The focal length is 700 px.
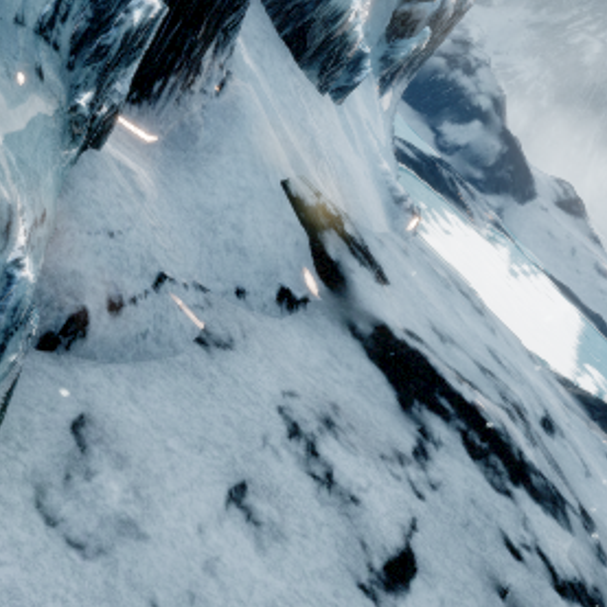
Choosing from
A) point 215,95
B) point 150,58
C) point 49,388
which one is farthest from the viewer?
point 215,95

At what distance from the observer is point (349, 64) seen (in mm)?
13483

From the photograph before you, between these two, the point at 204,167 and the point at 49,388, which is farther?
the point at 204,167

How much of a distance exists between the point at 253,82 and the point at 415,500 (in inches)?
220

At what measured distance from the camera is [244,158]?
804 cm

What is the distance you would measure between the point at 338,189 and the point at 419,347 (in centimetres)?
361

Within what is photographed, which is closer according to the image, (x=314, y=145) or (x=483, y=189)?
(x=314, y=145)

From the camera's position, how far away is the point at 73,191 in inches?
186

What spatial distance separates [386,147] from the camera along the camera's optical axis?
17011 millimetres

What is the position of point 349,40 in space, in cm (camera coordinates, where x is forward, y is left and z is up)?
(1214, -79, 468)

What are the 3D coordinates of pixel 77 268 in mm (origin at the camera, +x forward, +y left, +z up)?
(4634, 1552, 246)

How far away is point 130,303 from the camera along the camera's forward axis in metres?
5.06

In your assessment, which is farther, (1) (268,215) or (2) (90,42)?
(1) (268,215)

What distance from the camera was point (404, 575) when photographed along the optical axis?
5830mm

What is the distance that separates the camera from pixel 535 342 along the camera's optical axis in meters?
22.8

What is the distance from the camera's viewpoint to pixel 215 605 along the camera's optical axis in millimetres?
4163

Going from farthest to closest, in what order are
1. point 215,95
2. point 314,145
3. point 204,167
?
point 314,145
point 215,95
point 204,167

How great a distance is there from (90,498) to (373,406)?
4023 millimetres

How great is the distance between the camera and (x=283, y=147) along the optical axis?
9.43m

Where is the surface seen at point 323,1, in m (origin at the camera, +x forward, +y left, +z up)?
(11.07, -0.31, 4.96)

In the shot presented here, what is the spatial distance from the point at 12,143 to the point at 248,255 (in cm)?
392

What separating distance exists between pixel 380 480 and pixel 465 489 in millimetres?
1528

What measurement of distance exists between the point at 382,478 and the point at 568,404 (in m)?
10.6
